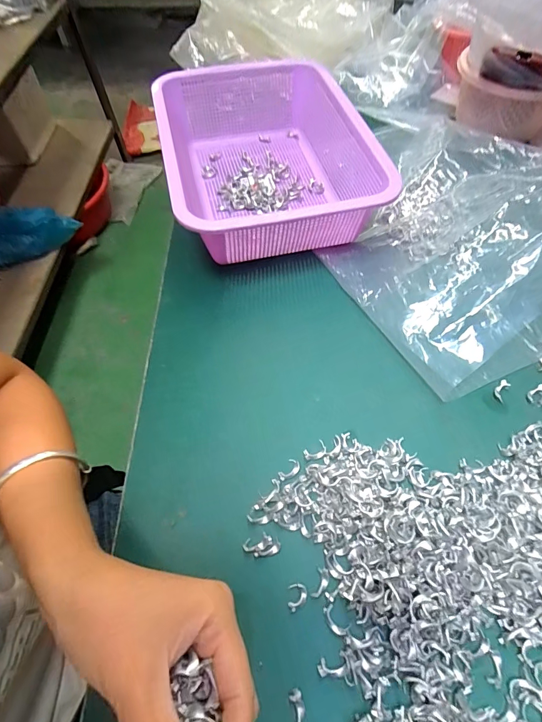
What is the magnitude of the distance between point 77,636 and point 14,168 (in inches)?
60.60

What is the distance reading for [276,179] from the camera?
1.600 ft

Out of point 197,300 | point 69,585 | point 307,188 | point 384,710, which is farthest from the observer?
point 307,188

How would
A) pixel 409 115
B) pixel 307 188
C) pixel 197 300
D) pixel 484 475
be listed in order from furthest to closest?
pixel 409 115
pixel 307 188
pixel 197 300
pixel 484 475

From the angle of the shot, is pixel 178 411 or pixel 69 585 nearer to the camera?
pixel 69 585

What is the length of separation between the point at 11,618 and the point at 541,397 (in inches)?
16.24

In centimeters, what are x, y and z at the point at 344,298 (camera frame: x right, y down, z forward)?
(7.4, -6.4, 39.5)

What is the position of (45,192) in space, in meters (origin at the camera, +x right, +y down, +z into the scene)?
(-0.688, -0.515, 1.195)

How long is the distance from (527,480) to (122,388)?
1110mm

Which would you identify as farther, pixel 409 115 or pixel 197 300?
pixel 409 115

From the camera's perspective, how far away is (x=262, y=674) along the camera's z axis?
9.61 inches

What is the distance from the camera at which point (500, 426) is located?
0.332 meters

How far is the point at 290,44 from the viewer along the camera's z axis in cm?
56.0

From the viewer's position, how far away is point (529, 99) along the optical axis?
0.451 m

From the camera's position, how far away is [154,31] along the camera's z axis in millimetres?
1861

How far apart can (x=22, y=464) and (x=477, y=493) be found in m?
0.319

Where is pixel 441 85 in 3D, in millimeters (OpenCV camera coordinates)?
(255, -412, 580)

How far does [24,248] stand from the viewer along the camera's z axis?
1096 mm

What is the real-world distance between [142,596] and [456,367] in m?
0.282

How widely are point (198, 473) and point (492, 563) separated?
8.65 inches

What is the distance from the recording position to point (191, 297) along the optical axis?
40.7 centimetres

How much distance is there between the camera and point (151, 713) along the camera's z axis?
0.159 meters

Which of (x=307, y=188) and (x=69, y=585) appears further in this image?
(x=307, y=188)
